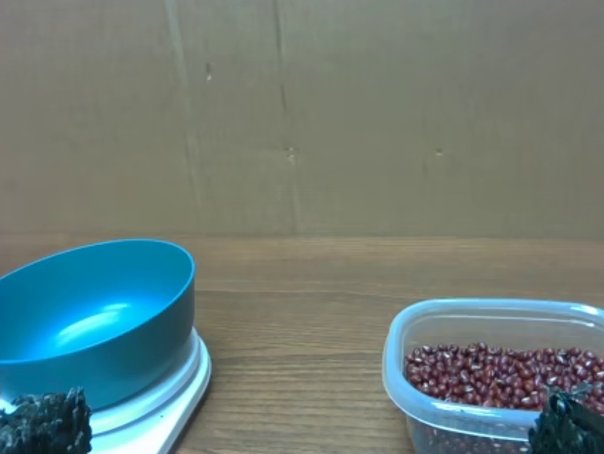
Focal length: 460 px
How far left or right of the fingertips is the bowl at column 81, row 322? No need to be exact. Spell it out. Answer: Left: eight inches.
